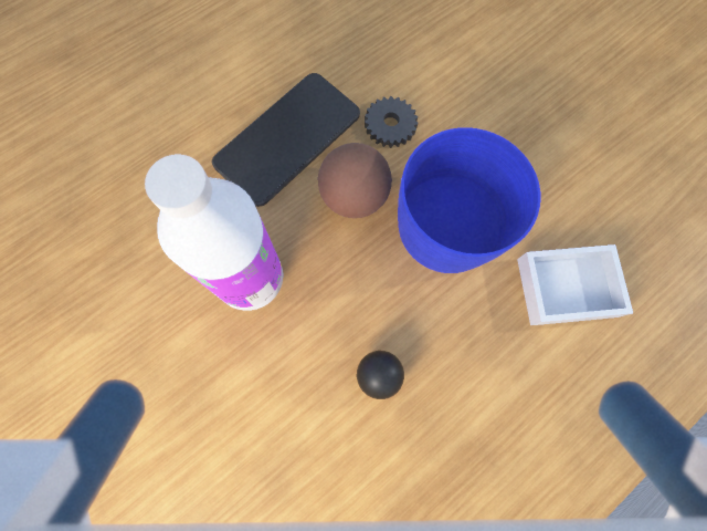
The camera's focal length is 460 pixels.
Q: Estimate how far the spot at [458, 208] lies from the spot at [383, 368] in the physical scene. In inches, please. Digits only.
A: 6.8
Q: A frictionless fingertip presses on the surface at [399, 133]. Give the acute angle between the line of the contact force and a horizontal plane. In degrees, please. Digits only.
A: 89
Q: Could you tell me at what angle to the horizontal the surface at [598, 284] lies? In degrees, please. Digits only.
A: 0
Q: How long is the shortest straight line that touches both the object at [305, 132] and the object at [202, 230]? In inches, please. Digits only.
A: 1.5
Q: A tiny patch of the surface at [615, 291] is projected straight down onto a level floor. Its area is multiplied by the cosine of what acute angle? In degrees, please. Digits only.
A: 88
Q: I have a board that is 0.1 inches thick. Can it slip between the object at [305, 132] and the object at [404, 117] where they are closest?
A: yes
